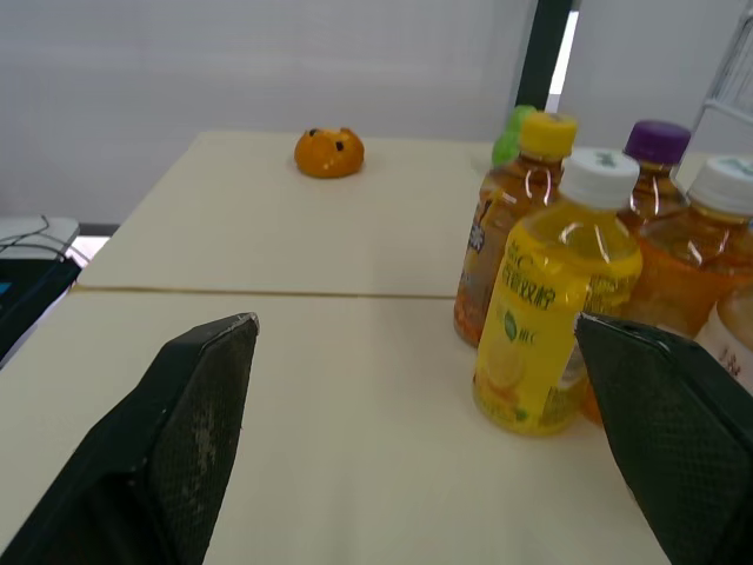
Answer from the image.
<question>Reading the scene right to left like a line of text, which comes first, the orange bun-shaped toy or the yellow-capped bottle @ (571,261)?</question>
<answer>the yellow-capped bottle</answer>
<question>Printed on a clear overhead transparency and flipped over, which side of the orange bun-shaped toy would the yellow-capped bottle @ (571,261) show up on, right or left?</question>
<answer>left</answer>
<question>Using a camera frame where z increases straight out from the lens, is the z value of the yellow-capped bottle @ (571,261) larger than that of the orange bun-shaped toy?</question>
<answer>no</answer>
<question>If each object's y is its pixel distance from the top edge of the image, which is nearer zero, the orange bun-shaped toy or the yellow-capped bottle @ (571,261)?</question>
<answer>the orange bun-shaped toy</answer>
